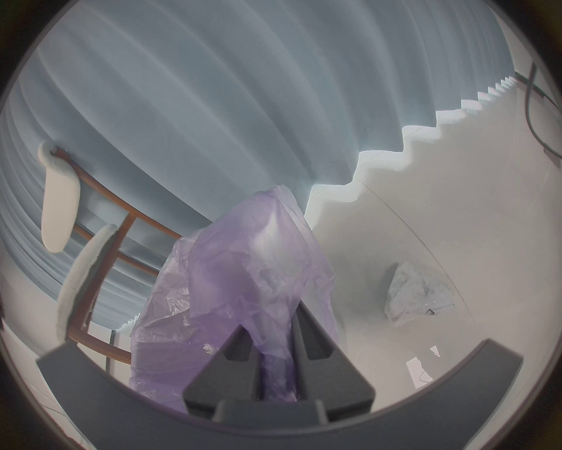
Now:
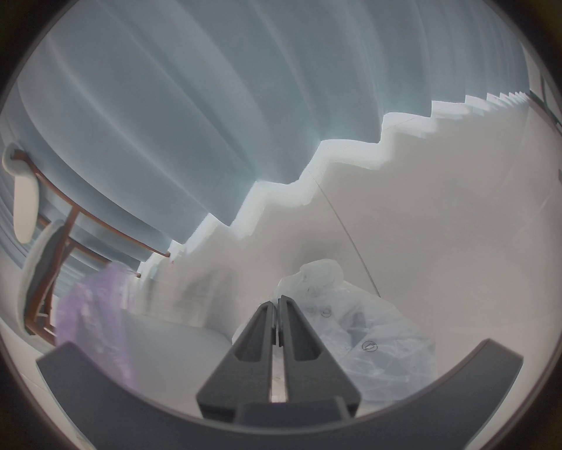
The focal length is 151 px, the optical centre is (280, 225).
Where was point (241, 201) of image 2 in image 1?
[305, 201]
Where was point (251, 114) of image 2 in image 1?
[328, 134]
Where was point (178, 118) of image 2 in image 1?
[264, 133]
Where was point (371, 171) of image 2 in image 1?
[401, 170]
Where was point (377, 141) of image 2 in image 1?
[401, 149]
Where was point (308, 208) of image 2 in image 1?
[362, 201]
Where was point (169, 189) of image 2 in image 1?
[239, 194]
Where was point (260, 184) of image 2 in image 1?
[317, 187]
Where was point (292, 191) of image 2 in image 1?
[344, 190]
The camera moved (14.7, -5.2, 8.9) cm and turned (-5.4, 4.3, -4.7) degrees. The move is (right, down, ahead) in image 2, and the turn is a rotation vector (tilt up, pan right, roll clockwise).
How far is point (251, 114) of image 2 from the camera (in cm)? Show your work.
Match in image 1: (328, 134)
Lens distortion: too large to triangulate
Depth by eye: about 20.0 cm
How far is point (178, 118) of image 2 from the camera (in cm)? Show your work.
Match in image 1: (264, 133)
Lens distortion: too large to triangulate
Depth by eye: about 21.0 cm
